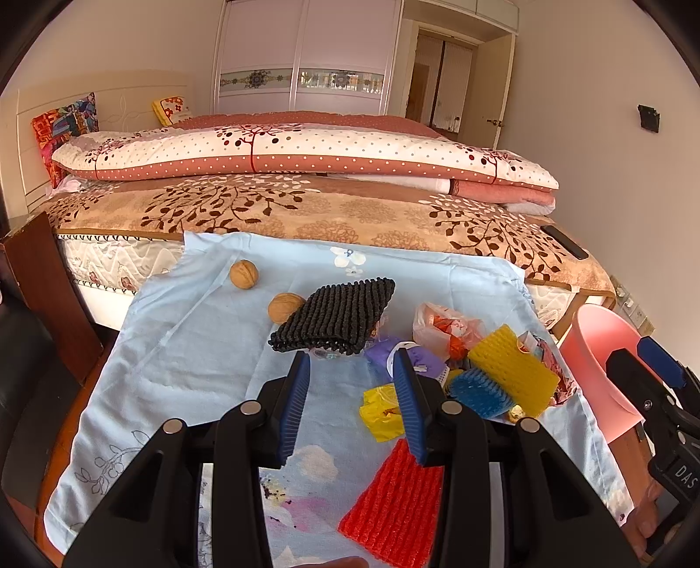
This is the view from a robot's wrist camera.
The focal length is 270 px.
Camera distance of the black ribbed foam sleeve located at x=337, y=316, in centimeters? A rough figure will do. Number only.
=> 21
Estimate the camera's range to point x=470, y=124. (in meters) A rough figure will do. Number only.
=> 2.55
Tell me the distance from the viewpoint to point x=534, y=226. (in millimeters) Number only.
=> 596
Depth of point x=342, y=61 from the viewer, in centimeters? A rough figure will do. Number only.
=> 184
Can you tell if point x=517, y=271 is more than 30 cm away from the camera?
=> Yes
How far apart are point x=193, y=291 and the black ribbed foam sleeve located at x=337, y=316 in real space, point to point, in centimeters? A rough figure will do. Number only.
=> 19
